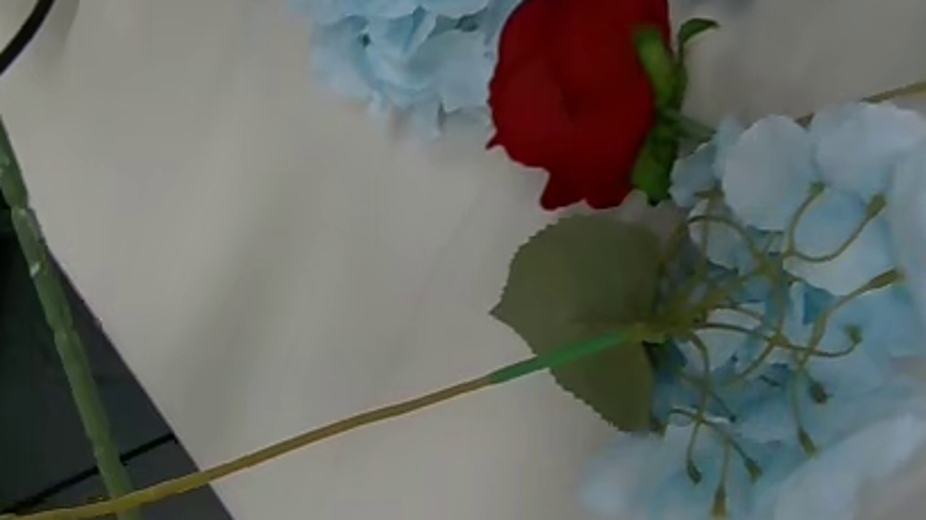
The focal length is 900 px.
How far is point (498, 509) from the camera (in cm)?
40.7
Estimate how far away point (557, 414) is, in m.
0.387
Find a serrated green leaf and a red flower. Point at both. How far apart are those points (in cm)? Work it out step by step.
Serrated green leaf: pixel (568, 280), depth ≈ 33.0 cm
Red flower: pixel (570, 82), depth ≈ 29.8 cm
Difference across the image ≈ 6.5 cm
Depth difference = 33.0 − 29.8 = 3.2 cm
Total distance = √(difference across the image² + depth difference²) = √(6.5² + 3.2²) = 7.2 cm
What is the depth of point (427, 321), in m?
0.436
